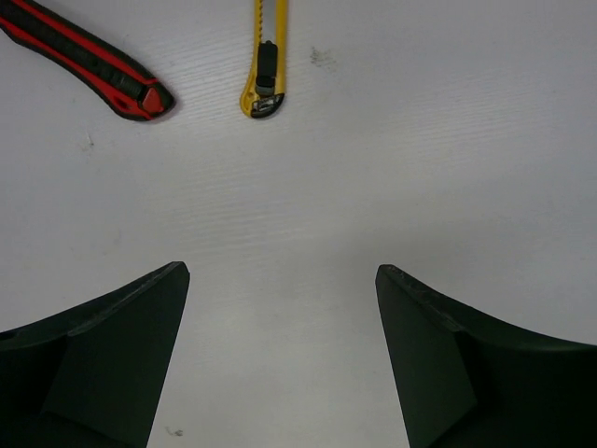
Of the red-and-black knife at (88, 56) and the yellow knife at (265, 65), how many sit further right in the photo than the yellow knife at (265, 65): none or one? -> none
To avoid crossing, the arm entering from the image's left edge should take which object, the yellow knife at (265, 65) or the red-and-black knife at (88, 56)? -> the red-and-black knife
